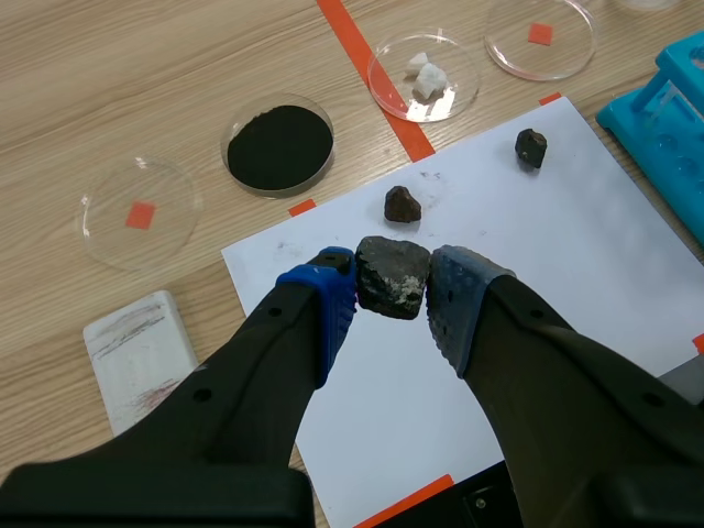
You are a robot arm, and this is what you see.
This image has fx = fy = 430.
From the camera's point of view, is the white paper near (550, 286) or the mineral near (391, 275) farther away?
The white paper
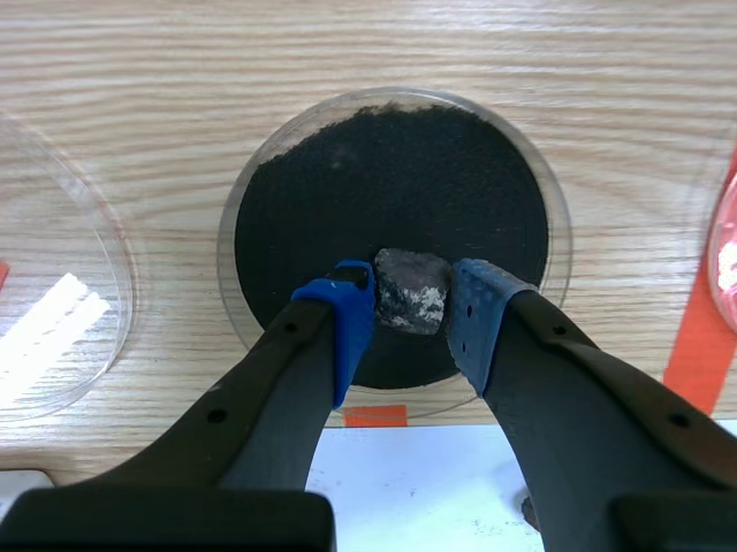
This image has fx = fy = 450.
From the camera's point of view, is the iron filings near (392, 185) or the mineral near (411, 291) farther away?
The mineral
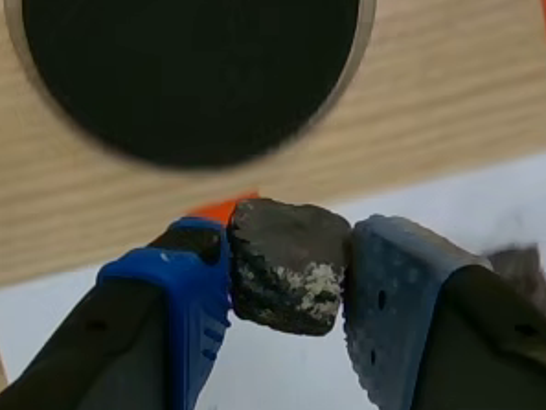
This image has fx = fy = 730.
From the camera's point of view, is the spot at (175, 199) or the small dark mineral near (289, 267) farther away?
The spot at (175, 199)
